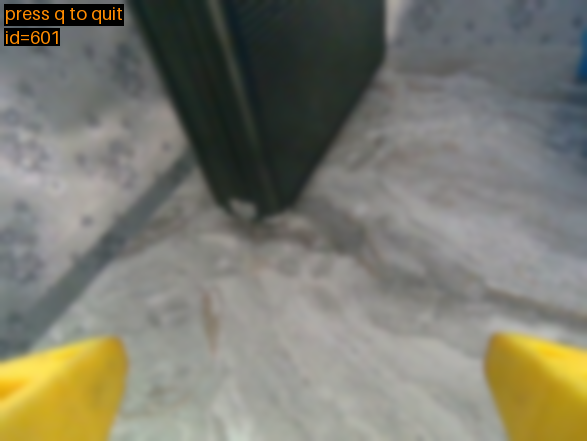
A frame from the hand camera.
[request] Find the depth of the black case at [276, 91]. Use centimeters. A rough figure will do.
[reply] roughly 23 cm
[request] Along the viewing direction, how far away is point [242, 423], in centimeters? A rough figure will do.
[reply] roughly 19 cm
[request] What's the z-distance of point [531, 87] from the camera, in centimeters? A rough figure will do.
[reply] roughly 37 cm
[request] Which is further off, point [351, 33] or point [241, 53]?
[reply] point [351, 33]
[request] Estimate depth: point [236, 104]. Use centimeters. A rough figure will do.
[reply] roughly 21 cm
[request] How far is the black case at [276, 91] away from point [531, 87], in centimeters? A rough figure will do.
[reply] roughly 30 cm
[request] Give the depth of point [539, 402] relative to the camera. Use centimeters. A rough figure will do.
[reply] roughly 7 cm
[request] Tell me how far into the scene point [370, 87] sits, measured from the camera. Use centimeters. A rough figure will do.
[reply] roughly 43 cm
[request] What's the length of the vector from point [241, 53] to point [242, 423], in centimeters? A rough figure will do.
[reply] roughly 20 cm
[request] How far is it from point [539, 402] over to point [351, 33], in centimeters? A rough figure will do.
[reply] roughly 33 cm
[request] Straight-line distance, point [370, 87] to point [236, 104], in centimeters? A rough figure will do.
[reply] roughly 26 cm
